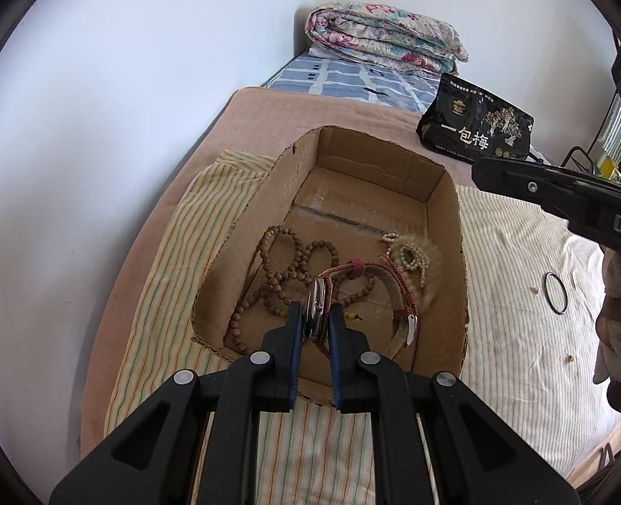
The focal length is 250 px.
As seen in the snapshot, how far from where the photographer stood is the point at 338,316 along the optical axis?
0.106 m

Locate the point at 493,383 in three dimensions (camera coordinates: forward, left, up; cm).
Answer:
(16.8, -17.9, -13.0)

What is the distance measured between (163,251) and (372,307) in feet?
0.691

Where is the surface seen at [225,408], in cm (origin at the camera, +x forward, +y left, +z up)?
(5.6, 2.4, -4.3)

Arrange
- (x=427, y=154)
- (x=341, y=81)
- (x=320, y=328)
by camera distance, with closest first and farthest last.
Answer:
(x=320, y=328) < (x=427, y=154) < (x=341, y=81)

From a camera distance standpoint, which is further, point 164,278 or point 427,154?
point 427,154

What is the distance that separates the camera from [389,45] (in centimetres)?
74.4

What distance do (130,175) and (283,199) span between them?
189mm

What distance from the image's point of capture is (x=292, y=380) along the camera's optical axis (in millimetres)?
74

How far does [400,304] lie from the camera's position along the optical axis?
0.118 meters

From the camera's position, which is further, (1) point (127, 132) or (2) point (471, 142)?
(2) point (471, 142)

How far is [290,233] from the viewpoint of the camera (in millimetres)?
232

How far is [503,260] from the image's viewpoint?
25.1 centimetres

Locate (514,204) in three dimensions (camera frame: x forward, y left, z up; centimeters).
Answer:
(32.3, -36.1, 8.3)

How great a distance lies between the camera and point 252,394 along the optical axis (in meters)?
0.064

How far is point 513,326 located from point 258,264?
0.930 ft

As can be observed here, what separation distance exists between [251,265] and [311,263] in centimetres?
5.5

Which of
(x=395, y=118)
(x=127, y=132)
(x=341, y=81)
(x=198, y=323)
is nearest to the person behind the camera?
(x=198, y=323)

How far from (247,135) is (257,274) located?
257mm

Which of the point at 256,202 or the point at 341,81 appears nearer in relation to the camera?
the point at 256,202

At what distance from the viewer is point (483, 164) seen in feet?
0.336

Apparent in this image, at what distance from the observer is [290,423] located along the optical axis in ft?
0.505

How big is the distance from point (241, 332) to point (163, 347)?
0.075 metres
